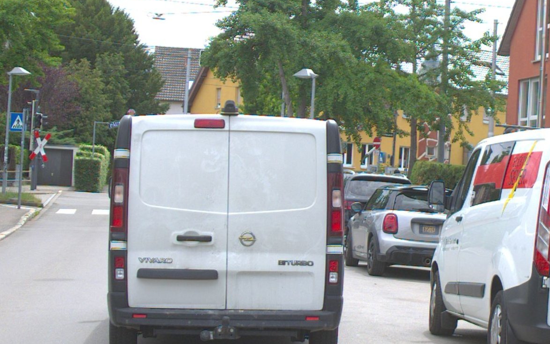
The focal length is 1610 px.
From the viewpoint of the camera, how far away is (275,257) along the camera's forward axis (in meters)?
12.0

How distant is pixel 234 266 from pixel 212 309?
36 cm

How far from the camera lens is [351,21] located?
53726 millimetres

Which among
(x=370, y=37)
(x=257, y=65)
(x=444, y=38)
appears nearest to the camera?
(x=257, y=65)

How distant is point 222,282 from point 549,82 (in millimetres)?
39260

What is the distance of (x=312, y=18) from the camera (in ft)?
179

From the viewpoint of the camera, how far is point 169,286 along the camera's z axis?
470 inches

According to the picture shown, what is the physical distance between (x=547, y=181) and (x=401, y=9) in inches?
2019

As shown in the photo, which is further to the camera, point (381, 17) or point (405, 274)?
point (381, 17)

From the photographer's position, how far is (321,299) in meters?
12.0

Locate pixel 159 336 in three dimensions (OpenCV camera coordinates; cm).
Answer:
(-90, 128, 1261)

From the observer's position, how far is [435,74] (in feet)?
208

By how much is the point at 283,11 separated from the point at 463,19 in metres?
18.7

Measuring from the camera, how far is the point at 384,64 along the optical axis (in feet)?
175

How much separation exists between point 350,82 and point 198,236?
41.2 metres

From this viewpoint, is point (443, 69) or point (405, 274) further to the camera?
point (443, 69)

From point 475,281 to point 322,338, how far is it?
2529 millimetres

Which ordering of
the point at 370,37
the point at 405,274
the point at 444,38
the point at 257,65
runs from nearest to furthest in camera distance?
the point at 405,274, the point at 257,65, the point at 370,37, the point at 444,38

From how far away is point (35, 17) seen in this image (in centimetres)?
5085

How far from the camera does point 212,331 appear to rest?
38.9 ft

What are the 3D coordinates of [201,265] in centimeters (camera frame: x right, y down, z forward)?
(-54, 69, 1195)

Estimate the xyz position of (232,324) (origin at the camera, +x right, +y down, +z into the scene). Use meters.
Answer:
(-0.32, 1.11, 11.85)

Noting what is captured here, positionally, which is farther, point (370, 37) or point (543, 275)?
point (370, 37)
